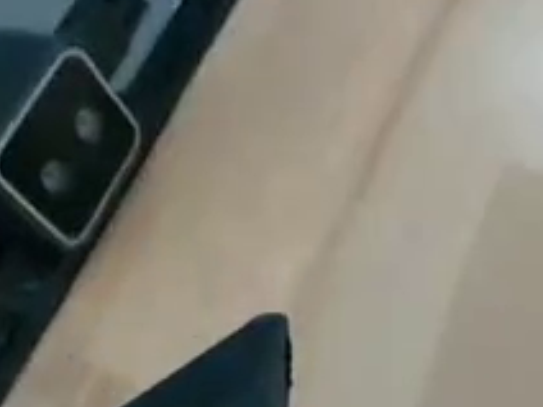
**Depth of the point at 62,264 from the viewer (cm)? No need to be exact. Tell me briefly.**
Looks like 23 centimetres.

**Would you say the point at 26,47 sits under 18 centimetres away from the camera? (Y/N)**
N

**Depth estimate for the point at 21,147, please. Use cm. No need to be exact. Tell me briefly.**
That's 22 centimetres.

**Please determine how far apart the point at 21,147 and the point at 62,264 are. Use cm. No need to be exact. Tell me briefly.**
It's about 3 centimetres.

